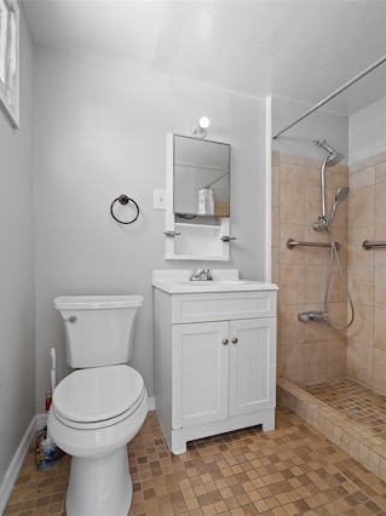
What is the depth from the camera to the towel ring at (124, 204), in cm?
163.4
